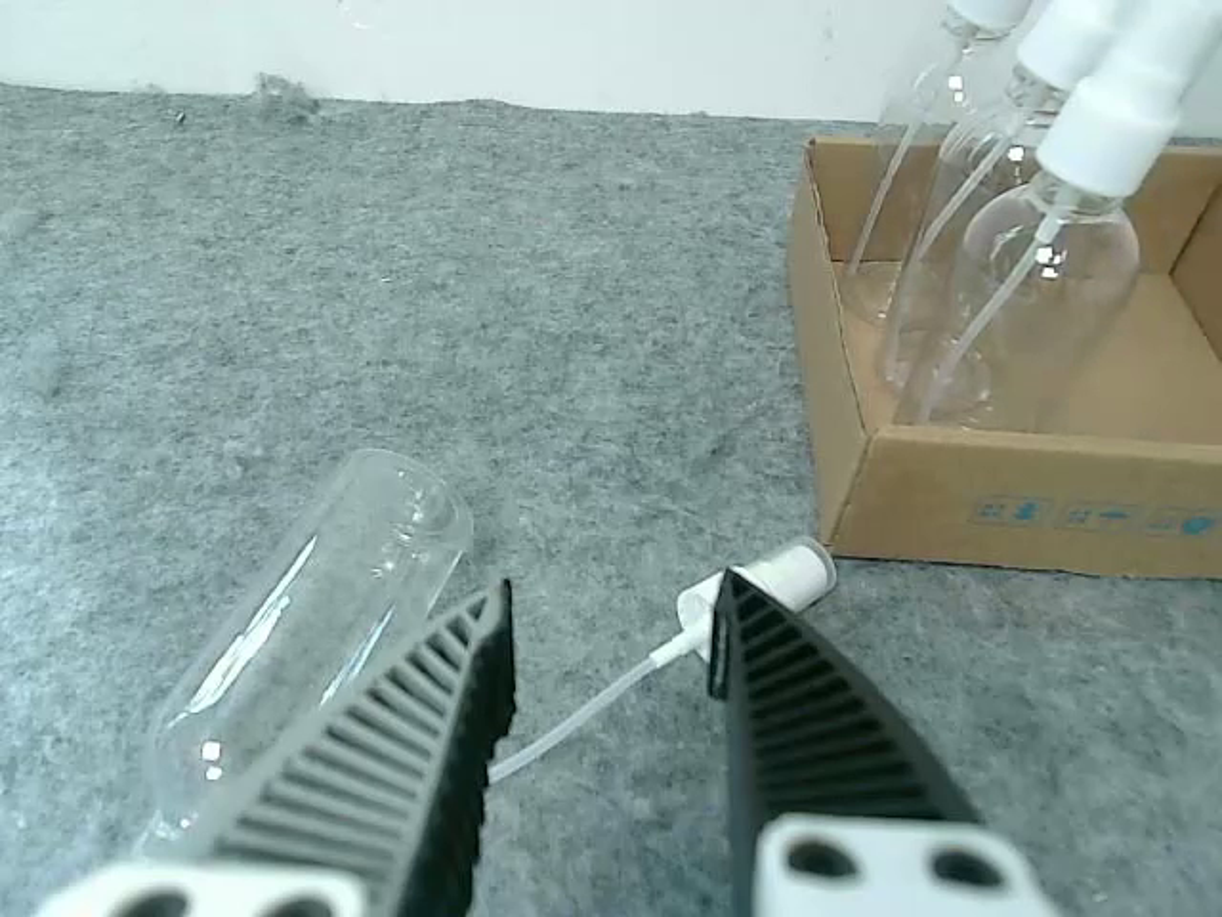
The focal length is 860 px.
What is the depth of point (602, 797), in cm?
21.5
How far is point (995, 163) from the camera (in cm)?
24.4
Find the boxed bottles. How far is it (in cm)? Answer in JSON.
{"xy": [1012, 268], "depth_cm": 21.7}
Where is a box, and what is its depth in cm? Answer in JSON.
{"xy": [993, 505], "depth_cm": 23.4}
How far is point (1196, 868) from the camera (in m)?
0.203
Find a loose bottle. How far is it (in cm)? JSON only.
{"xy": [316, 614], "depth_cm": 22.7}
